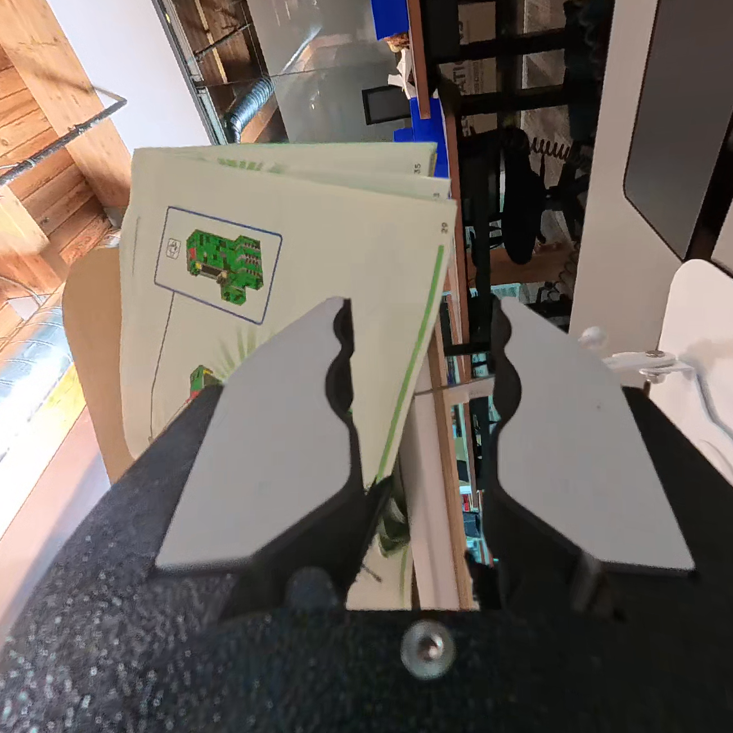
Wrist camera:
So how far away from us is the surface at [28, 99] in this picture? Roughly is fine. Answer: 129in
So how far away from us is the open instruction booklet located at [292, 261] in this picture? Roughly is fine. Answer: 8in
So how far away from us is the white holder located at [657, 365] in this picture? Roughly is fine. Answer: 9in
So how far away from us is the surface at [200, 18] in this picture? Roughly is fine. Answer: 124in
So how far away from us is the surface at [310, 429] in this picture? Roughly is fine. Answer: 3in
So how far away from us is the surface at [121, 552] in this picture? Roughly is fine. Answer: 3in
